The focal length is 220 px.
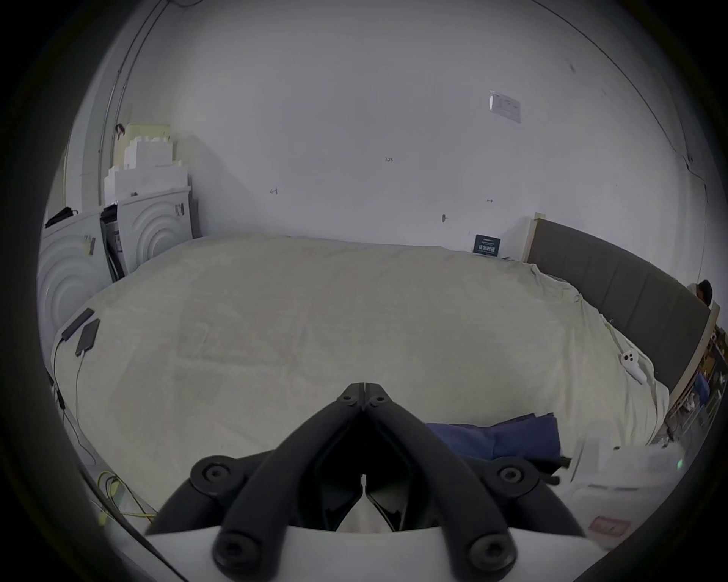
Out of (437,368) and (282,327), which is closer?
(437,368)

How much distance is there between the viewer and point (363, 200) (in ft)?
3.62

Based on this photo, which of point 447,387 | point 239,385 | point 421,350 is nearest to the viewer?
point 239,385

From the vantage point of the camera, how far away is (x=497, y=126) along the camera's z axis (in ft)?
2.73

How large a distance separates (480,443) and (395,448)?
20.5 centimetres

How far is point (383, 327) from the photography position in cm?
44.4

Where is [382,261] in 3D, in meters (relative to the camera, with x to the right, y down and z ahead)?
(0.069, -0.116, 0.817)

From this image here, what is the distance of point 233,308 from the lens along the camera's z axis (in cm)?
44.3

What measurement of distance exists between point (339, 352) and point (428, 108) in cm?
125.5

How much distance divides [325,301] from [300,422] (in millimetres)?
310

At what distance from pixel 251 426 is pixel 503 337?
1.722ft

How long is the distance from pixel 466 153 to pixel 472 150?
4.3 centimetres

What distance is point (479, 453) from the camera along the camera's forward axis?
0.17 meters

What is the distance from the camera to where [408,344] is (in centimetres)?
40.1

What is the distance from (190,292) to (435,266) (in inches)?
33.61

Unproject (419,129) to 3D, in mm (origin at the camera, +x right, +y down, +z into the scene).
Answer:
(290, -868, 907)

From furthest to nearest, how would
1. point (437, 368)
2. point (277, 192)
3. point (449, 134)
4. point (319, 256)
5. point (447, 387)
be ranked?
point (277, 192), point (449, 134), point (319, 256), point (437, 368), point (447, 387)

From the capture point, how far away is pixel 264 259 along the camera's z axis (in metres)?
0.73

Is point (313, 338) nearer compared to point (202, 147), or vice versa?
point (313, 338)

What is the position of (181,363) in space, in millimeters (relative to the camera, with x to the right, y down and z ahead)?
(-325, 128, 275)

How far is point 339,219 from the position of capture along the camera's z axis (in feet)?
3.79

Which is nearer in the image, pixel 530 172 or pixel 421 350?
pixel 421 350

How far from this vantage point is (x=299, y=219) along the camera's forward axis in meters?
1.16
